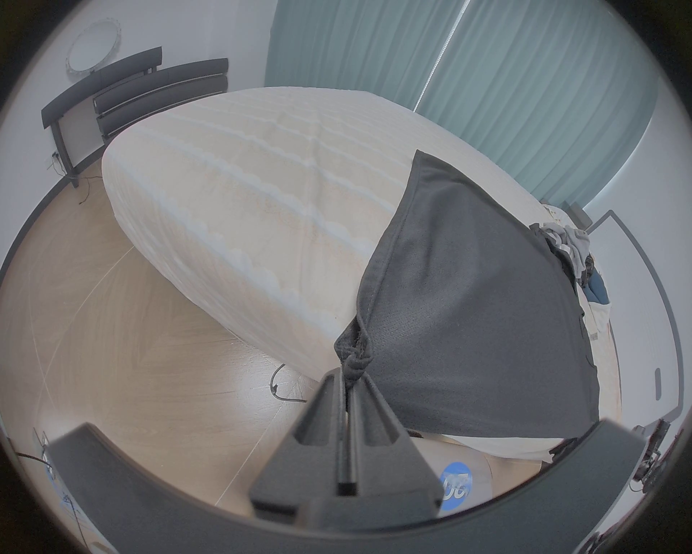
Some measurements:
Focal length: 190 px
Depth reading at point x=463, y=133? Tell me briefly.
Depth: 108.6 centimeters.
Depth reading at point x=400, y=307? Tell me briefly.
Depth: 14.1 centimeters.
Depth reading at point x=459, y=281? Tell me briefly.
Depth: 16.9 centimeters.
Depth reading at point x=300, y=276? Tell me briefly.
Depth: 14.1 centimeters.
